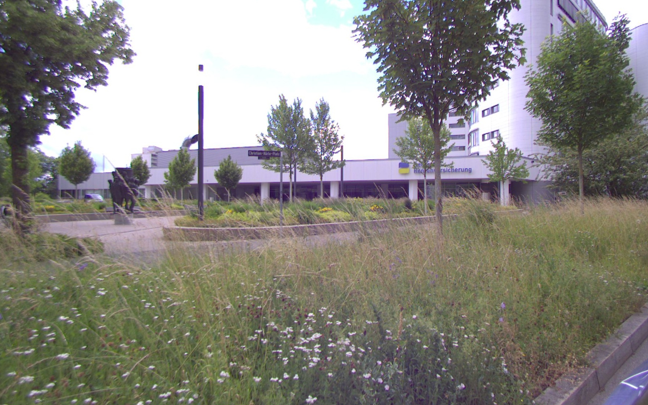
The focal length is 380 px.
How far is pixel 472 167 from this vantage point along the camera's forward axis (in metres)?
41.0

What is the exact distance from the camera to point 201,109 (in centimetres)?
1429

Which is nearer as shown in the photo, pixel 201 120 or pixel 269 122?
pixel 201 120

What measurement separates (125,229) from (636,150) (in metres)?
25.2

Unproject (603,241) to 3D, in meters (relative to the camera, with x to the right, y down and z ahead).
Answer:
(5.83, 0.78, 7.78)

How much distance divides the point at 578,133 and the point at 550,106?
4.07ft

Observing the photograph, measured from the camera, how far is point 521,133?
4549cm

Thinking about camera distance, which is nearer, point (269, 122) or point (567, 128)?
point (567, 128)

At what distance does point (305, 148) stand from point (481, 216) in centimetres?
1296

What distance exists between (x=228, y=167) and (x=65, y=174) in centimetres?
1523

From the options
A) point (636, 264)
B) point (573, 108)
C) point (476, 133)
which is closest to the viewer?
point (636, 264)

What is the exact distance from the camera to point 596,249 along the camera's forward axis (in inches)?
273

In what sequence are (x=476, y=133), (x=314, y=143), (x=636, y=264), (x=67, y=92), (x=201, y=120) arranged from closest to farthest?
(x=636, y=264), (x=67, y=92), (x=201, y=120), (x=314, y=143), (x=476, y=133)

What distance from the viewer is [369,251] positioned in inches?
260

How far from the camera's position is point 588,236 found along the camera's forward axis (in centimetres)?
763

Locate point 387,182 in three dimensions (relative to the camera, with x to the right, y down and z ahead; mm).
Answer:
(8927, -2785, 52428)

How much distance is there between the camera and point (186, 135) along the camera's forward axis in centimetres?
6614

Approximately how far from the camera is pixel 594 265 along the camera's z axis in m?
6.11

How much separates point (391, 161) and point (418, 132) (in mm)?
22279

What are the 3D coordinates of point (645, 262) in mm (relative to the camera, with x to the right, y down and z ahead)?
(5327, 952, 6164)

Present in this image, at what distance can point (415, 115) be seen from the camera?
6.97 metres

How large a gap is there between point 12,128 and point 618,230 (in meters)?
14.8

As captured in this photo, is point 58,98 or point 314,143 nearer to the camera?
point 58,98
